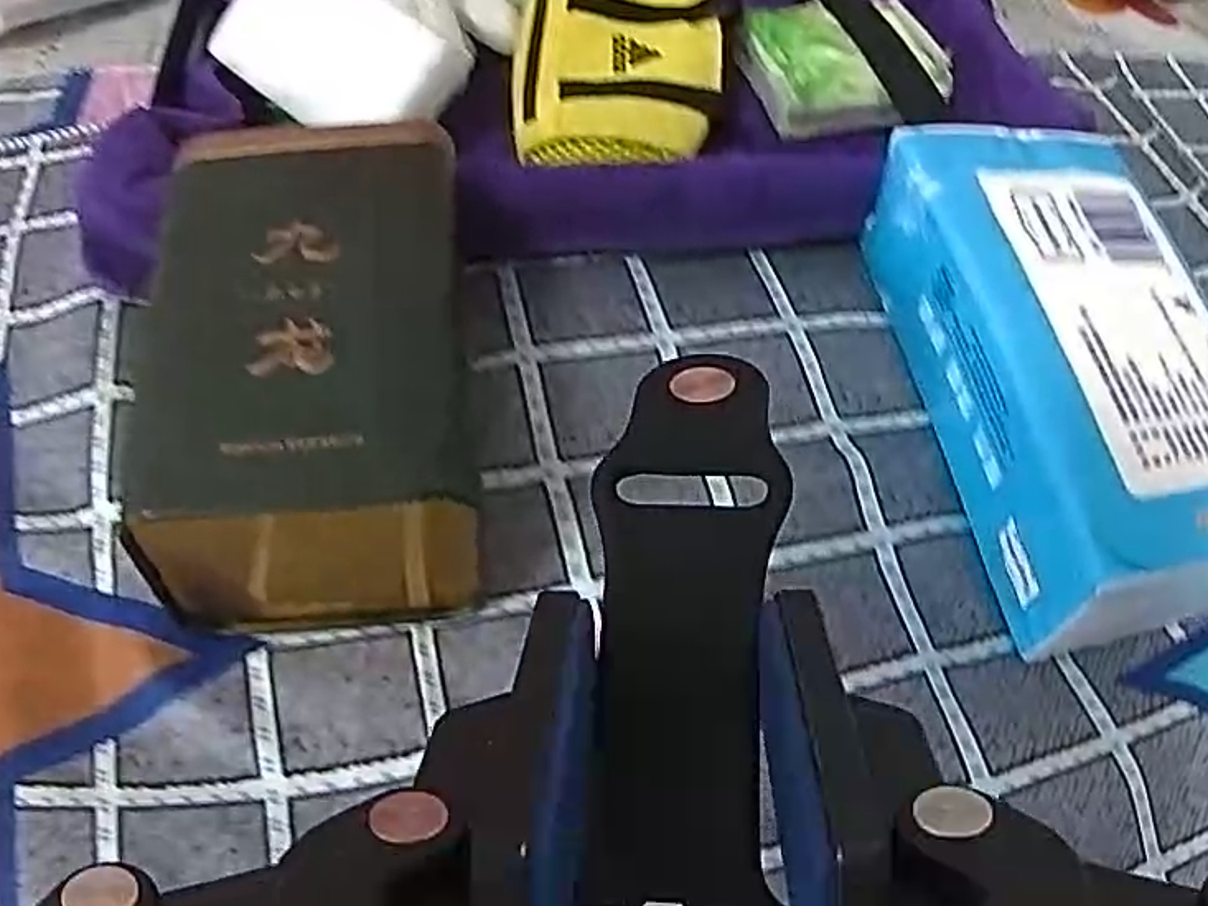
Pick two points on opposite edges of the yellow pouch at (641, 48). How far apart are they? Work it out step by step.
Real size ~ 8.2 cm
Endpoints: (513, 48), (735, 48)
Size in pixels = 735 - 513 = 222 px
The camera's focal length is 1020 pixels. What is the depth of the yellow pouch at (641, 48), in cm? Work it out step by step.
Depth = focal length * real size / size in pixels = 1020 * 8.2 / 222 = 37.7 cm
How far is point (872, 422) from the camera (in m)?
0.308
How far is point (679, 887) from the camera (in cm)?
11.0
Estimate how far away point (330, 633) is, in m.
0.238
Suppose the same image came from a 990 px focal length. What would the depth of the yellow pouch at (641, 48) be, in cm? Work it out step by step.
Depth = focal length * real size / size in pixels = 990 * 8.2 / 222 = 36.6 cm
